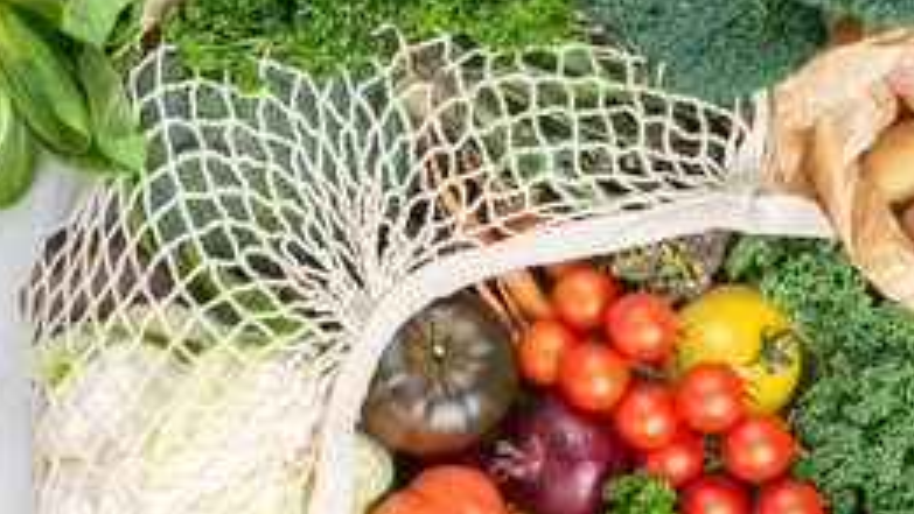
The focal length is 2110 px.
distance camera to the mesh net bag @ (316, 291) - 0.868 metres
